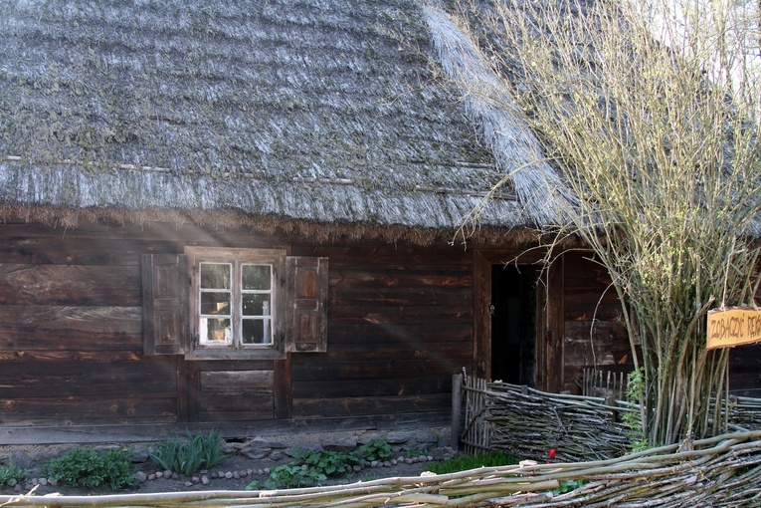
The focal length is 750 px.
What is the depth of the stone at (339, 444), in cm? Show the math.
Endpoints: (322, 447), (357, 441)
Physical size ≈ 32.5 cm
Size in the image = √((357 − 322)² + (447 − 441)²) = 36 px
Distance from the camera = focal length × physical size / size in the image = 750 × 32.5 / 36 = 677.1 cm
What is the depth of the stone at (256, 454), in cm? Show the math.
Endpoints: (240, 453), (270, 453)
Physical size ≈ 26.6 cm
Size in the image = 270 − 240 = 30 px
Distance from the camera = focal length × physical size / size in the image = 750 × 26.6 / 30 = 665.0 cm
